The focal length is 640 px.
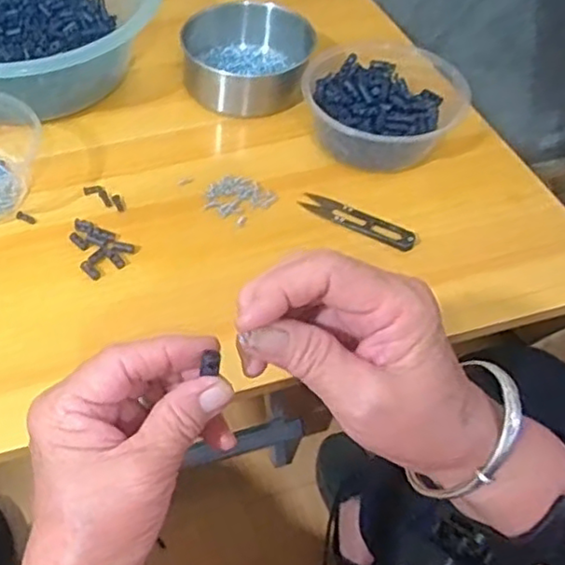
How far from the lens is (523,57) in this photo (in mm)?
1092

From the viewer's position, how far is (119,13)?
68.3cm

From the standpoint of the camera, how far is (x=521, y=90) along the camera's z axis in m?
1.151

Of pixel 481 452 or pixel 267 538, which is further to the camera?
pixel 267 538

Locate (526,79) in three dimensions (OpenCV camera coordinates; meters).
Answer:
(0.365, -0.313, 1.136)

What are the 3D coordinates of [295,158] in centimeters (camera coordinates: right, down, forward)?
(0.4, -11.6, 64.2)

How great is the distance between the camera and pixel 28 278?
1.585 feet

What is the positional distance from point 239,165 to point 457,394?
42.8 cm

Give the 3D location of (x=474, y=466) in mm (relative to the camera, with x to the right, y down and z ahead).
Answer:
(71, 74, 264)

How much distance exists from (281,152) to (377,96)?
99mm

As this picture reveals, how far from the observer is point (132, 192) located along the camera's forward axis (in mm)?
555

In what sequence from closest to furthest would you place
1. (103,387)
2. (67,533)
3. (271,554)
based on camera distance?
1. (67,533)
2. (103,387)
3. (271,554)

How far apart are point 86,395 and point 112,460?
0.091 ft

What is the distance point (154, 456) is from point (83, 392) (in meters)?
0.038

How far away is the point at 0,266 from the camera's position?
486mm

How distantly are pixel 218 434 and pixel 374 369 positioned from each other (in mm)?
72

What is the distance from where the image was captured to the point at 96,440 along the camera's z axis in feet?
0.768

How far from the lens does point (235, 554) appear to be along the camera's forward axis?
0.819m

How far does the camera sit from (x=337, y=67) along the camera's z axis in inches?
24.55

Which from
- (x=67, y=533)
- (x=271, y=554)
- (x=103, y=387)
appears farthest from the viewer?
(x=271, y=554)

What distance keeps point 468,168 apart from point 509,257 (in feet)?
0.354

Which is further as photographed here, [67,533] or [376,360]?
[376,360]
